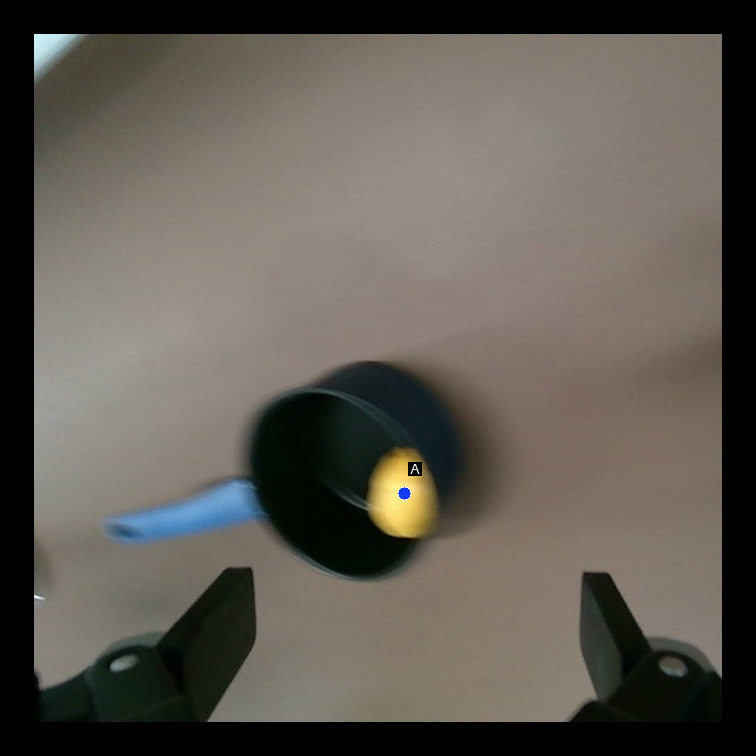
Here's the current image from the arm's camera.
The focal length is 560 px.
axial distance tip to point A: 27.5 cm
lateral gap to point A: Left 3.0 cm
